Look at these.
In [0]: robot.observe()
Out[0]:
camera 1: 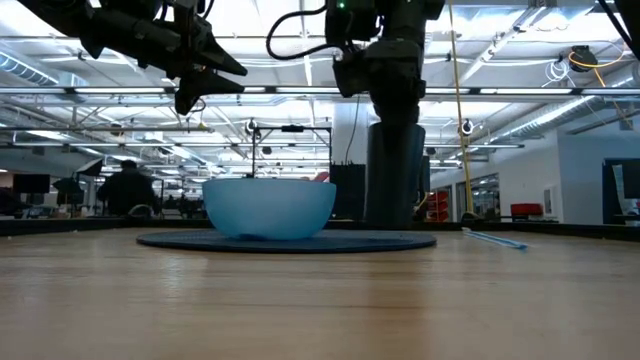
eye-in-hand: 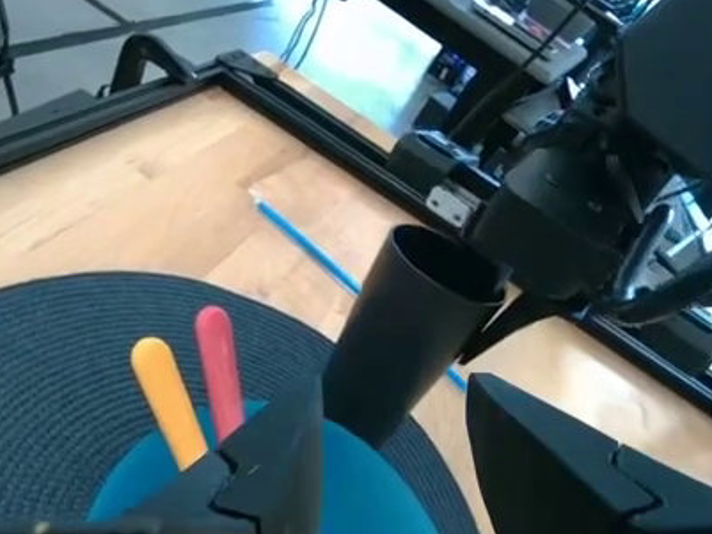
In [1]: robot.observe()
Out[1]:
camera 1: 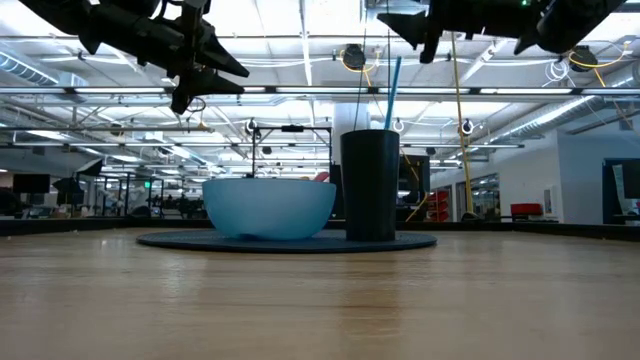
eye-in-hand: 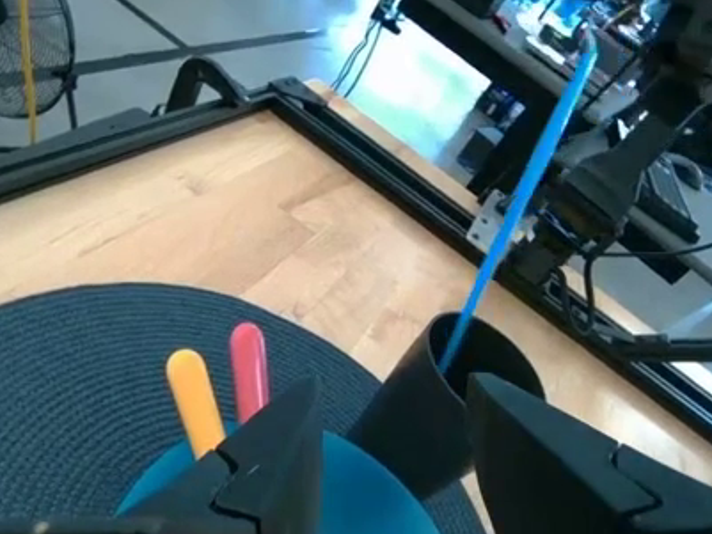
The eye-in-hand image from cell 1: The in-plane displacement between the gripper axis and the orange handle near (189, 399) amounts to 0.076 meters left and 0.075 meters down.
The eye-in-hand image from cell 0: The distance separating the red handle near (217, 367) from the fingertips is 0.174 meters.
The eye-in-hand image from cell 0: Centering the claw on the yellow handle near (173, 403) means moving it 0.082 meters left and 0.075 meters down.
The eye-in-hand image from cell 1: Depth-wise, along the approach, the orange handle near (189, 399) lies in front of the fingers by 0.124 meters.
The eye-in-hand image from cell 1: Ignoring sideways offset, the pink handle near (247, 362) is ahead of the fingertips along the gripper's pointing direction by 0.149 meters.
